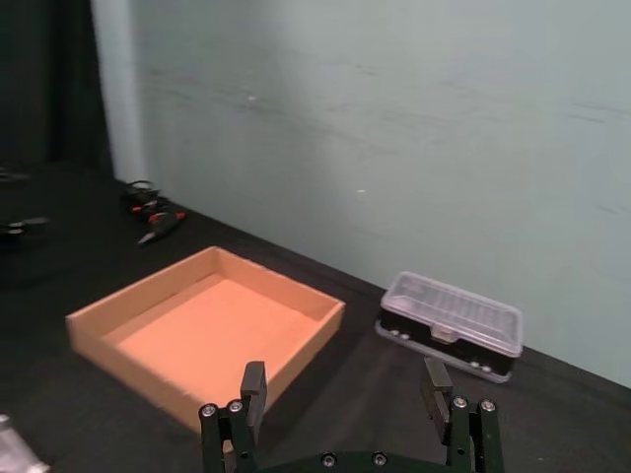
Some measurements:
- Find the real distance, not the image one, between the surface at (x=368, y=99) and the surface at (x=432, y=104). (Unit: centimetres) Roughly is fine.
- ~13cm
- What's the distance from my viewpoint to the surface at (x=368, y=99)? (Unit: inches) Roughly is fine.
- ~30in
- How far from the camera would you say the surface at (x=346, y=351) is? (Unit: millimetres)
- ~436mm
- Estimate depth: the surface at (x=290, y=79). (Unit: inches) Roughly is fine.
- ~33in
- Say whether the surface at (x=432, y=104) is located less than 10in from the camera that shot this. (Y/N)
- N
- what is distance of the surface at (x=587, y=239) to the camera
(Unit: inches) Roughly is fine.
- ~25in
